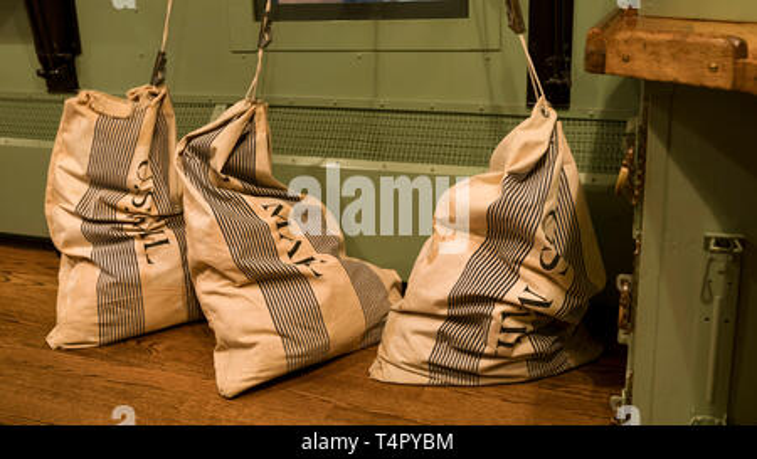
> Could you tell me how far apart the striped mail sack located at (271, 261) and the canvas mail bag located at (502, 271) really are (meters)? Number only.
0.55
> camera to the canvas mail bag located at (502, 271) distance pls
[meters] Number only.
2.59
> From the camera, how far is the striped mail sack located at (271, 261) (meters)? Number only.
2.74
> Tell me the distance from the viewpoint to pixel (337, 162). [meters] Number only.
3.09
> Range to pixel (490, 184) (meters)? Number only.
2.61
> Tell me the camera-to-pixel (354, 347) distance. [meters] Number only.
2.82
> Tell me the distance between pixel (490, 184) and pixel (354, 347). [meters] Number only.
0.53
